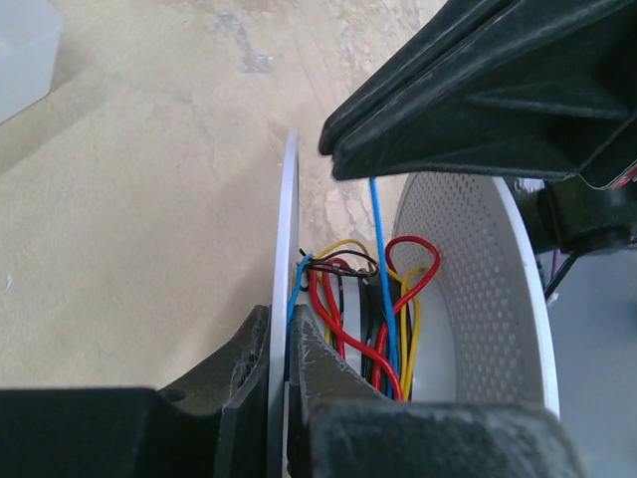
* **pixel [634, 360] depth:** 23.3in.
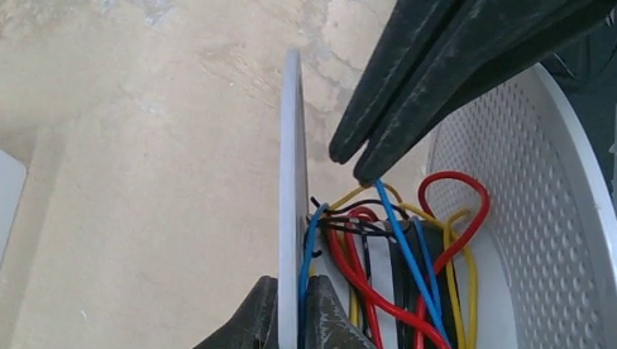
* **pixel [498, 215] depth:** 6.2in.
